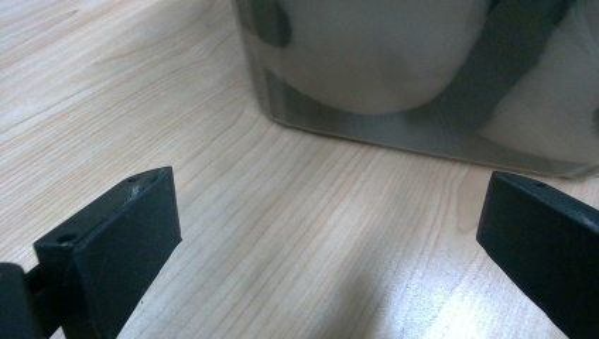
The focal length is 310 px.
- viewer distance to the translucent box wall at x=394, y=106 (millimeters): 138
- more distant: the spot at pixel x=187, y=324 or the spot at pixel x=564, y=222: spot at pixel x=187, y=324
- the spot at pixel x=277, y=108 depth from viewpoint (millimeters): 157
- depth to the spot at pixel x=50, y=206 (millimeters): 141
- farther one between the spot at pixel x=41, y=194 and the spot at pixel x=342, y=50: spot at pixel x=41, y=194
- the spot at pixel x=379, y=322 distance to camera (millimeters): 123
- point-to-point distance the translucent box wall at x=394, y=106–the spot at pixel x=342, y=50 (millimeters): 37
